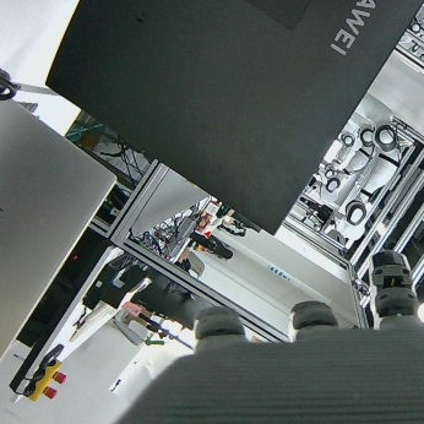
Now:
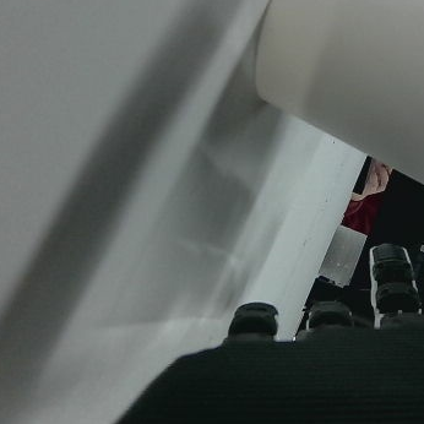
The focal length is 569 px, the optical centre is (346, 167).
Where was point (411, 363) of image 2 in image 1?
on the gripper
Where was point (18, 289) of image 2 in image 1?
out of view
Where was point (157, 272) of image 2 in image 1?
out of view
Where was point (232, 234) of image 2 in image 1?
out of view
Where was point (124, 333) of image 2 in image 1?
out of view
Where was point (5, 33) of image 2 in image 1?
out of view
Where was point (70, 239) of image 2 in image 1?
out of view
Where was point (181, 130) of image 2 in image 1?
out of view
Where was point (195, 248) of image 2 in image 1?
out of view
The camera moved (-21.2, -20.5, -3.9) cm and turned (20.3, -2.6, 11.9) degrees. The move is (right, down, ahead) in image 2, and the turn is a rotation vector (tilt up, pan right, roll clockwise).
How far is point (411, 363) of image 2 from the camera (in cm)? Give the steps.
Match in image 1: it moves with the camera, so can't triangulate
Depth by eye ≈ 8.8 cm
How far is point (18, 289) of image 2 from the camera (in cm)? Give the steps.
Match in image 1: out of view, so can't triangulate
Depth by eye ≈ 10.4 cm
